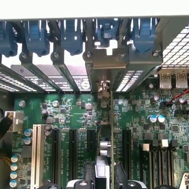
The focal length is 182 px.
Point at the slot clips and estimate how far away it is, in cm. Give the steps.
Pixel: (36, 34)
Edge pixels: (25, 40), (47, 35)
Size in pixels = sqrt((47 - 25)^2 + (40 - 35)^2) = 23 px
True size: about 1.2 cm
Distance = focal length * true size / size in pixels = 182 * 1.2 / 23 = 9.5 cm
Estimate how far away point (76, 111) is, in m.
0.218
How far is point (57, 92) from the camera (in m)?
0.219
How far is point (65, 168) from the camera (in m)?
0.210
